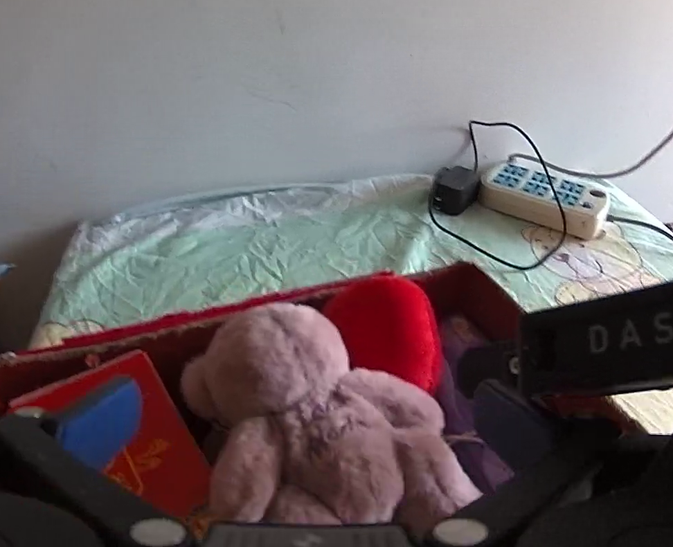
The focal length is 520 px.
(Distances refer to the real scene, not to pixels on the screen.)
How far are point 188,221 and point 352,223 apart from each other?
7.40 inches

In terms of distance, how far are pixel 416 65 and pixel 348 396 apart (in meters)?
0.506

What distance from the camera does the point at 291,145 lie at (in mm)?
616

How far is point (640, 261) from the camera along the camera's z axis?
0.533 metres

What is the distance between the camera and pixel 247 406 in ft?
0.629

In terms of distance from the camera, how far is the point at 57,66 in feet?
1.609

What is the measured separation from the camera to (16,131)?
51.5cm

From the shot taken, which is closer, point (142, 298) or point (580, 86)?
point (142, 298)

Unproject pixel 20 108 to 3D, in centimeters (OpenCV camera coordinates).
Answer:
(-37.0, -19.3, 50.2)

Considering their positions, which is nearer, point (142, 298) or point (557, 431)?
point (557, 431)

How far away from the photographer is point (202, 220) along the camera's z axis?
0.580 metres

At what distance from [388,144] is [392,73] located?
0.305 feet

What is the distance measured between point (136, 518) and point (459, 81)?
651 mm

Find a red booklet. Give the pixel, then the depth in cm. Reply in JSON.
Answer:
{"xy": [151, 434], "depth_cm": 20.4}

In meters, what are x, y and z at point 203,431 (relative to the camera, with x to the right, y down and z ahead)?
(-0.058, 0.070, 0.217)

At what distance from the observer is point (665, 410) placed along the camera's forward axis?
1.163ft

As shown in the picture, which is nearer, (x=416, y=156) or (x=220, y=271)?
(x=220, y=271)

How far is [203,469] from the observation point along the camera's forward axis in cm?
19.4
